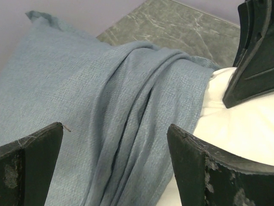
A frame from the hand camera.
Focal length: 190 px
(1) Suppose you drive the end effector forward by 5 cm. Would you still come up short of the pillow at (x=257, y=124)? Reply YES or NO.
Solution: NO
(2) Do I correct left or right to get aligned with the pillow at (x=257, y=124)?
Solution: right
